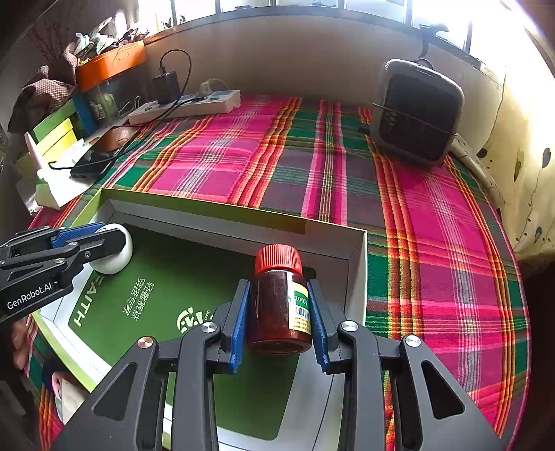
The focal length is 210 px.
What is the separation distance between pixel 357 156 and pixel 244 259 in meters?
0.19

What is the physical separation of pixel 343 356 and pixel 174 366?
63 mm

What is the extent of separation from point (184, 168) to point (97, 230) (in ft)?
0.41

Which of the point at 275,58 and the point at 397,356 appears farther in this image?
the point at 275,58

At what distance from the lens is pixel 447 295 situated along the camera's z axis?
0.13 meters

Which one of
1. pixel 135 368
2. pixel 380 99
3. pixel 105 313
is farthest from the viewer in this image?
pixel 380 99

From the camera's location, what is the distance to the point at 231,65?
373 millimetres

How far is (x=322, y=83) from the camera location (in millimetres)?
359

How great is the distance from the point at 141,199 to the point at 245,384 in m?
0.16

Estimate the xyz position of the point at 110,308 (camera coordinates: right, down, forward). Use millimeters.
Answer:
(-130, 59, 121)

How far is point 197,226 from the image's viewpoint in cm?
15.8

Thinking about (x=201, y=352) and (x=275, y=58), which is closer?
(x=201, y=352)

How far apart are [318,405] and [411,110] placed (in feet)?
0.98

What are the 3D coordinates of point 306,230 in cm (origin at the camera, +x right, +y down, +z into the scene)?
(1.9, -0.1, 13.4)

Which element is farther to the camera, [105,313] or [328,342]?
[105,313]

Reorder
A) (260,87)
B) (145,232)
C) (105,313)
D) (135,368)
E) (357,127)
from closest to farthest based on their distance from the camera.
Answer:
(135,368)
(105,313)
(145,232)
(357,127)
(260,87)

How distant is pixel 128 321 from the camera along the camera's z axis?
118mm

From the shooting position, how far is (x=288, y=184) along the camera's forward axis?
0.20 m

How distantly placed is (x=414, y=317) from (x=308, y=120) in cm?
30.1

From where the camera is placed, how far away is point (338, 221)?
6.86 inches

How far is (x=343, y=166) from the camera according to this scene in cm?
22.2

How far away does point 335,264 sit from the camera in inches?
5.67

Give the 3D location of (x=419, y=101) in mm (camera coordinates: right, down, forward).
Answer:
(170, -155, 173)
